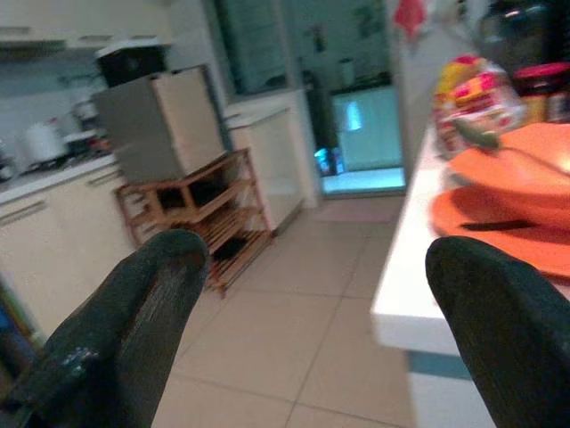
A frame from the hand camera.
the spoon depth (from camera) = 0.388 m
